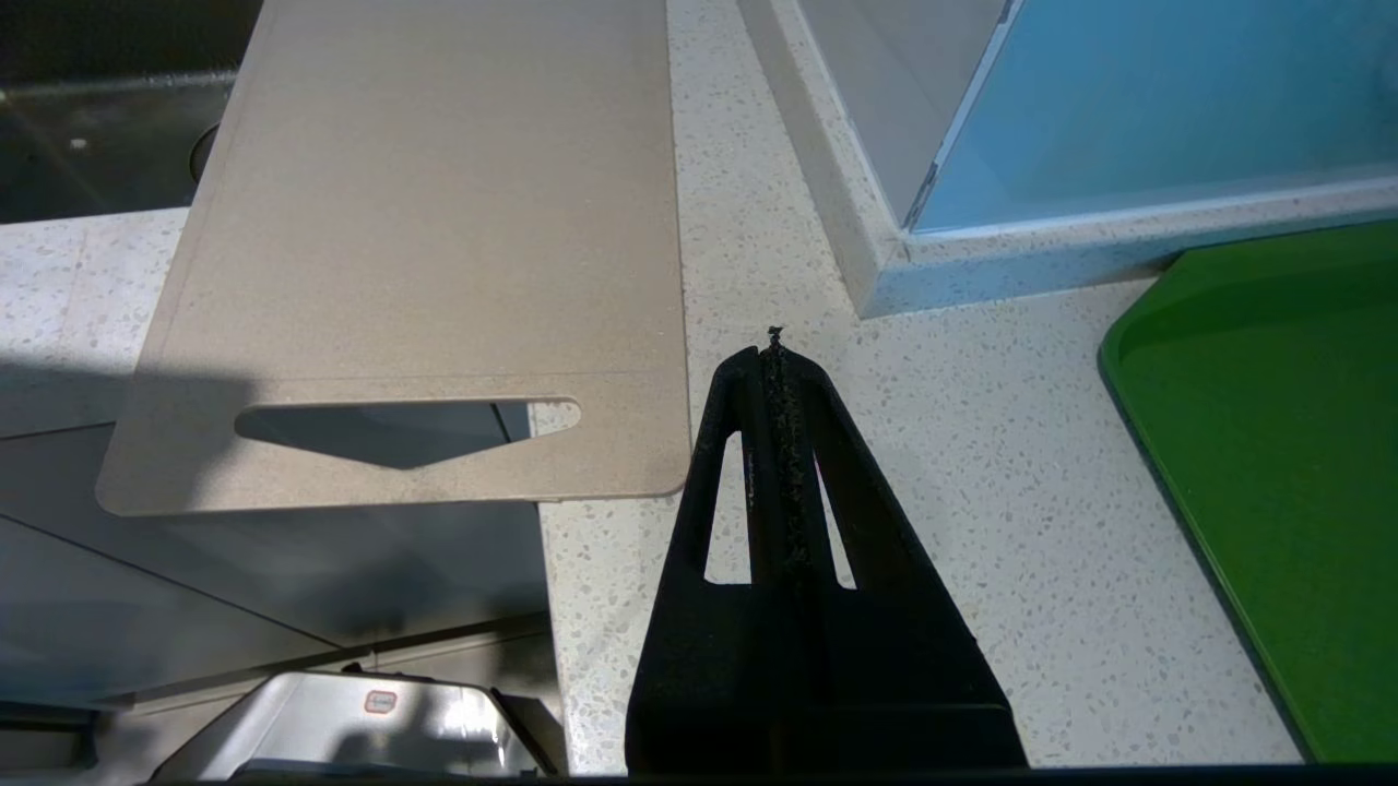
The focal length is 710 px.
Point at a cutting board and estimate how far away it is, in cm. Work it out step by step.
Pixel: (436, 207)
Opposite edges: (172, 260), (679, 240)
Apparent size = sqrt((679 - 172)^2 + (260 - 240)^2) = 507 px
Real size ≈ 26.0 cm
Depth = focal length * real size / apparent size = 710 * 26.0 / 507 = 36.4 cm
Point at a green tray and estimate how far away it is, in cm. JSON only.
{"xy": [1277, 457], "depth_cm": 34.1}
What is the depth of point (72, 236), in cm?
36.7
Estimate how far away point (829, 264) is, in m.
0.381
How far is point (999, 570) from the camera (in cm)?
30.8
